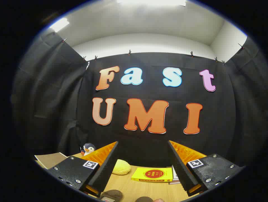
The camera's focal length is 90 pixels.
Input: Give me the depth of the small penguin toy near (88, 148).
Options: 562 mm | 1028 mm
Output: 562 mm
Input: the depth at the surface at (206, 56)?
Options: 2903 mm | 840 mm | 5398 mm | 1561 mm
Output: 840 mm
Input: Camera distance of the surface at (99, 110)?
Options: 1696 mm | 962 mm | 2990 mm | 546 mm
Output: 962 mm
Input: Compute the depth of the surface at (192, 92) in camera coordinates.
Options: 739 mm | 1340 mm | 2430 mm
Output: 739 mm
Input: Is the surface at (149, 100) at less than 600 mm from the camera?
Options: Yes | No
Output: No
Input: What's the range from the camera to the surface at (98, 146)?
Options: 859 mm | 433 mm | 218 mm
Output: 859 mm
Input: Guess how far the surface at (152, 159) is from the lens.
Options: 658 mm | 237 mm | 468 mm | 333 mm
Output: 658 mm
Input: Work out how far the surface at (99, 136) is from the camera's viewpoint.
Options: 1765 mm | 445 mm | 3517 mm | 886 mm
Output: 886 mm
